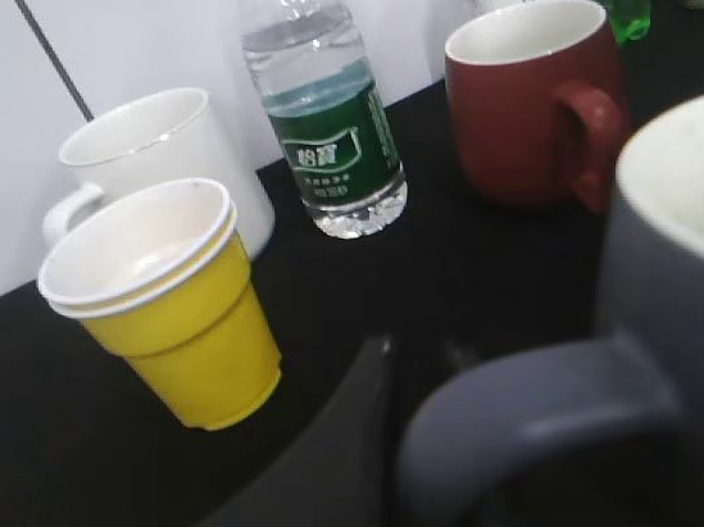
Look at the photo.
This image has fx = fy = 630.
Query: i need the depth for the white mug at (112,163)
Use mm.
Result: 295 mm
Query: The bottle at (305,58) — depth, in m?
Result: 0.289 m
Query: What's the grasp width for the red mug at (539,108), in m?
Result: 0.079 m
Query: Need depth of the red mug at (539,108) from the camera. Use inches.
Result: 10.8 in
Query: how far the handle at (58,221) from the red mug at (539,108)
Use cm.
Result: 22.0 cm
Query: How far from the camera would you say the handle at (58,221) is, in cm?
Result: 28.6 cm
